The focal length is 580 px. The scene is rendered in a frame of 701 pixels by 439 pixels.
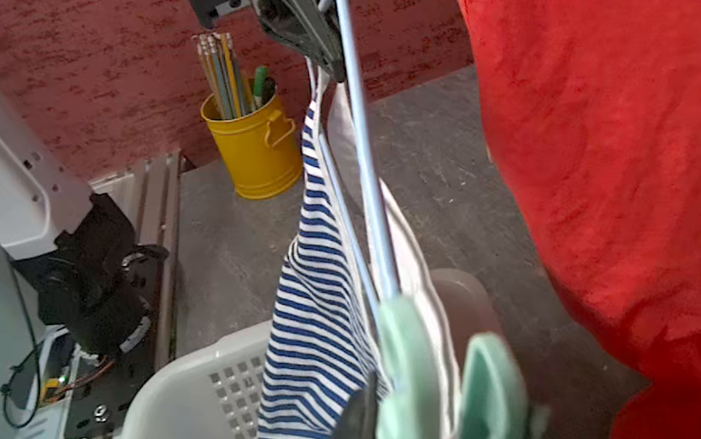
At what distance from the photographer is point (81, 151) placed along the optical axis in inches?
34.42

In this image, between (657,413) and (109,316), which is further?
(109,316)

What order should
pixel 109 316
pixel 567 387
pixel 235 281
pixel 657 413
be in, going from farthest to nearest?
1. pixel 235 281
2. pixel 109 316
3. pixel 567 387
4. pixel 657 413

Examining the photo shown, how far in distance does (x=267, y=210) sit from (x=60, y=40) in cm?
33.7

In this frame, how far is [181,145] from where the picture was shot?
2.952 feet

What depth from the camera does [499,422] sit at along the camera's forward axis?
0.262 feet

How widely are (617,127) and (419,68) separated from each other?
2.108ft

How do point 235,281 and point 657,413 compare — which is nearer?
point 657,413

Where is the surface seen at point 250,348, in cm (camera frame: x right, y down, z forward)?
(-6.9, 8.4, 47.4)

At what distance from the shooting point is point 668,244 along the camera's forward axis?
0.318 metres

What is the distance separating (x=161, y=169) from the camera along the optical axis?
876 millimetres

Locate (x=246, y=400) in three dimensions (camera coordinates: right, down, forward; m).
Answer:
(-0.074, 0.123, 0.494)

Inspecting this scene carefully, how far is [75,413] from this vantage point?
0.603 m

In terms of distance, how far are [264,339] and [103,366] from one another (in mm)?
229

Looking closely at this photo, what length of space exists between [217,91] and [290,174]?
0.428ft

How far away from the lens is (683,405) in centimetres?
41.9

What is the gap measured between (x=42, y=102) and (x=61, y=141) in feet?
0.195

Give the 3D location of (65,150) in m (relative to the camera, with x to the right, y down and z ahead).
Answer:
(-0.387, -0.099, 0.867)

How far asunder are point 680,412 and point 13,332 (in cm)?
67.2

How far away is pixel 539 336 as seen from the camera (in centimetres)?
52.3

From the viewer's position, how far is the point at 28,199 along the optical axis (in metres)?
0.519

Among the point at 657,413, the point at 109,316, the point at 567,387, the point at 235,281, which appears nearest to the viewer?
the point at 657,413
